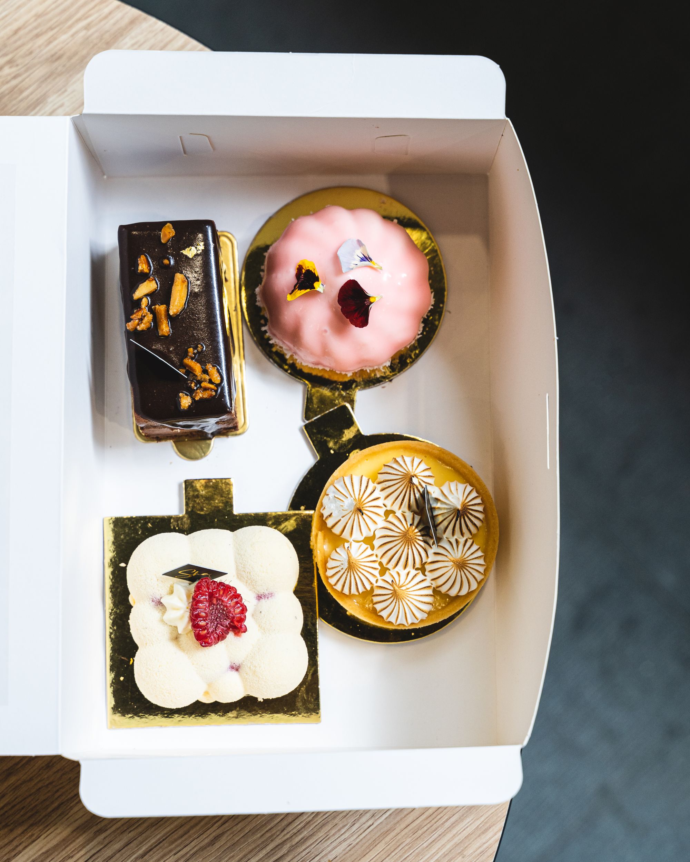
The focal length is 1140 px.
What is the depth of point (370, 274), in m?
0.50
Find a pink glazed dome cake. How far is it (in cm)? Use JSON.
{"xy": [345, 290], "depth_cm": 48.7}
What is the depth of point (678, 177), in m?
0.59
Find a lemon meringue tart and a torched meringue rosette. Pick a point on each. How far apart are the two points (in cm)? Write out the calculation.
Lemon meringue tart: pixel (401, 534), depth ≈ 50.4 cm
Torched meringue rosette: pixel (353, 507), depth ≈ 50.0 cm
Difference across the image ≈ 2.5 cm
Depth difference = 50.4 - 50.0 = 0.4 cm
Distance = √(difference across the image² + depth difference²) = √(2.5² + 0.4²) = 2.5 cm
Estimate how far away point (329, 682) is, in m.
0.51
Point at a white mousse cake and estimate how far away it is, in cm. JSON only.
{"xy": [227, 638], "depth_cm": 49.1}
